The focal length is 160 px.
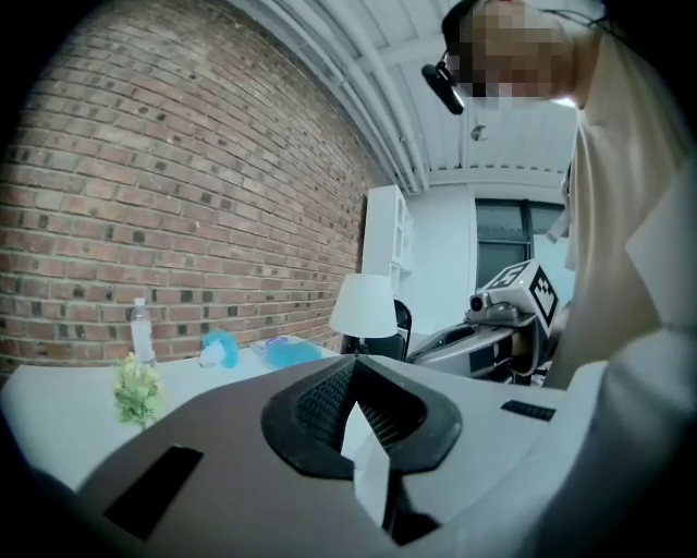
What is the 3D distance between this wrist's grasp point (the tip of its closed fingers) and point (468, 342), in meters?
0.100

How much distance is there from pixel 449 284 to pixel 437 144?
1831mm

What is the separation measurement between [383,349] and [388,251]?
0.735 m

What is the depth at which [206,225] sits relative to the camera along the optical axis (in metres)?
0.462

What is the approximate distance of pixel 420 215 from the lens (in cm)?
221.0

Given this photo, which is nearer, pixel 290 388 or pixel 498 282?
pixel 290 388

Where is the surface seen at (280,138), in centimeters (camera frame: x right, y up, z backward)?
(-35.8, 70.1, -64.7)

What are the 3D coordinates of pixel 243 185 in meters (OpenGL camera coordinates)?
(-0.444, 0.379, -0.555)

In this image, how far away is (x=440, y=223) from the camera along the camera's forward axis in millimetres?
2089

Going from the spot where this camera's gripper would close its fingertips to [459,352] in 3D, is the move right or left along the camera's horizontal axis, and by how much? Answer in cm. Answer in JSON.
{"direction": "right", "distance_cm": 8.3}

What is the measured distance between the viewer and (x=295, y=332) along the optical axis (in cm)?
88.0

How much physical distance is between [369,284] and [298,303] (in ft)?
1.868

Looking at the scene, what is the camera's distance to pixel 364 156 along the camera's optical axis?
1.364m

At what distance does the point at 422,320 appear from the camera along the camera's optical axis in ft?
6.836

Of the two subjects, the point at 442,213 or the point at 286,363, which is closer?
the point at 286,363

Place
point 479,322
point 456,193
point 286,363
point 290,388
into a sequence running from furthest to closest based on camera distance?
point 456,193
point 286,363
point 479,322
point 290,388

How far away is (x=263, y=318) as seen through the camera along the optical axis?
0.702m

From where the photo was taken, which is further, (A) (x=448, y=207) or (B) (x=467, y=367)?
(A) (x=448, y=207)

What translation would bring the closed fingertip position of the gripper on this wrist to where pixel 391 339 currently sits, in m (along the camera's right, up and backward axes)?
(0.282, -0.394, -1.026)

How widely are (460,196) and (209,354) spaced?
9.681 ft

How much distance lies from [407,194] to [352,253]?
1.666 metres

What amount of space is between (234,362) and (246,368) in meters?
0.050

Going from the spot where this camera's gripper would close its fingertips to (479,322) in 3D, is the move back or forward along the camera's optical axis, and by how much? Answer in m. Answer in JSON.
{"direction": "forward", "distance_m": 0.050}

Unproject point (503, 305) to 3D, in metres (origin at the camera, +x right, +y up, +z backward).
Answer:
(0.161, -0.030, -0.137)

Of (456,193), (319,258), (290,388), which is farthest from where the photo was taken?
(456,193)

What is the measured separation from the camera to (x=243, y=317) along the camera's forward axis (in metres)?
0.617

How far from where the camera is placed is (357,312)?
438 millimetres
